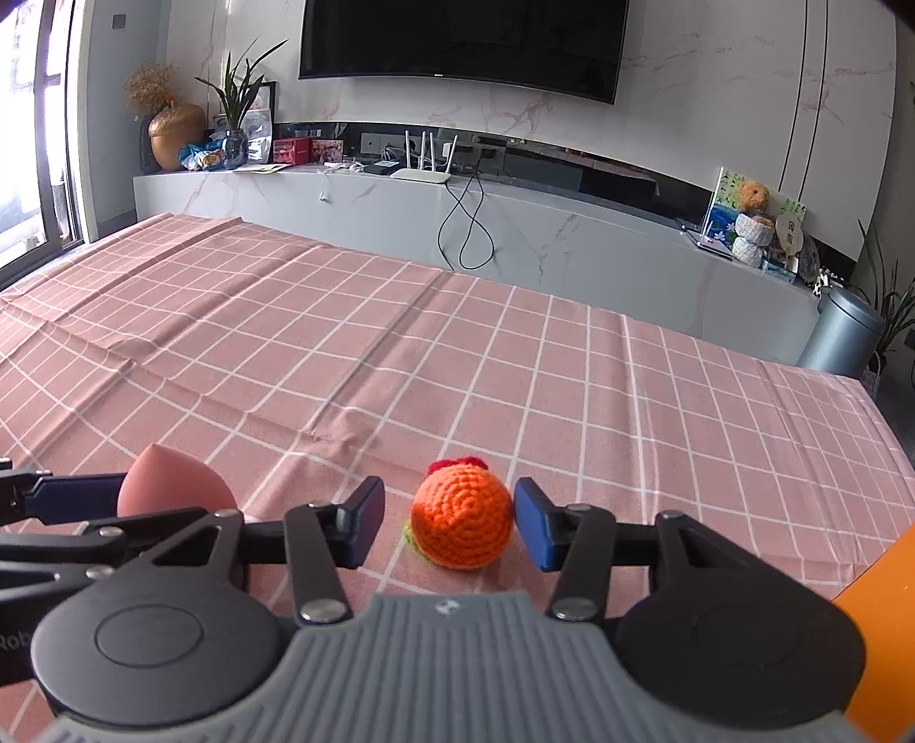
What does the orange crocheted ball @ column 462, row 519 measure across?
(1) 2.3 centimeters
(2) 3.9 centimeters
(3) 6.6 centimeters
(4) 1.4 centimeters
2
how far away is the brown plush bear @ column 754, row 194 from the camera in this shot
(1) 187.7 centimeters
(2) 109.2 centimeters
2
